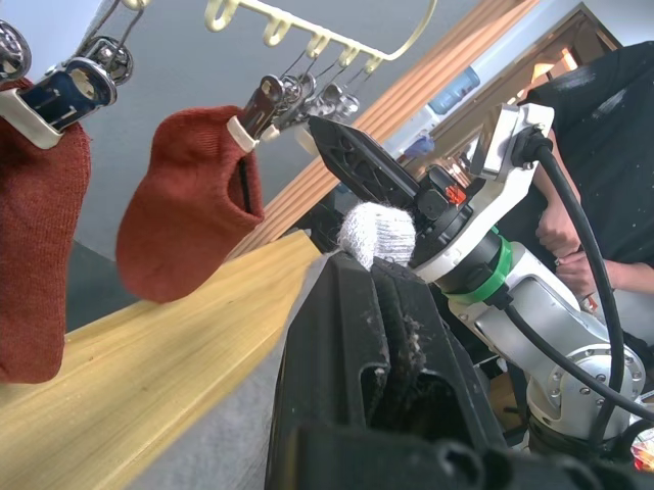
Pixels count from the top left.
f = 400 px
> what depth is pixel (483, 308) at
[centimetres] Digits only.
23.7
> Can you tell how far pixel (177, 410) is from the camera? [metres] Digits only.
0.332
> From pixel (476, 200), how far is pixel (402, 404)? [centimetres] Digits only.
16.6
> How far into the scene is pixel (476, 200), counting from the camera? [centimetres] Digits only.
20.7
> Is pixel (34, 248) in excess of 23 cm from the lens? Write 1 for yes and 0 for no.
0
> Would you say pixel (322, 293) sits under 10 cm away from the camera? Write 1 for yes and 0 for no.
1
